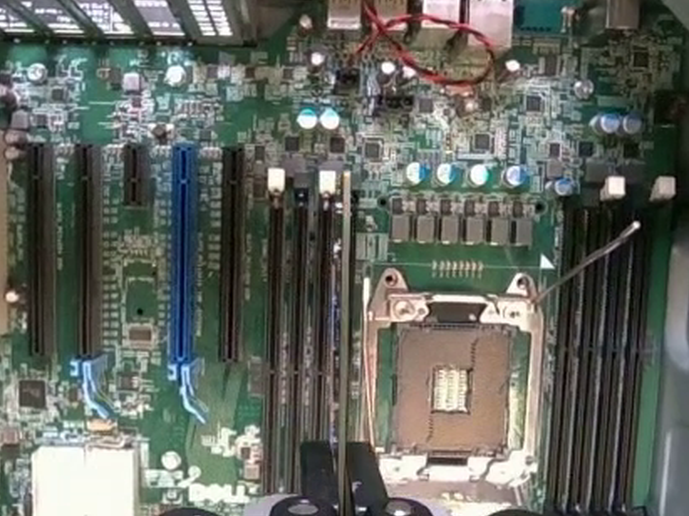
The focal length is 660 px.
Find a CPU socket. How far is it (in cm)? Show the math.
Pixel: (453, 376)
Edge pixels: (447, 492), (455, 292)
Apparent span = √((455 - 447)² + (492 - 292)²) = 200 px
Actual span ≈ 8.7 cm
Depth = focal length × actual span / apparent span = 660 × 8.7 / 200 = 28.7 cm
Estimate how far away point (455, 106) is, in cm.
27.5
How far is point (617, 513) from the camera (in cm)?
28.4
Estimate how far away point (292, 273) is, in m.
0.28
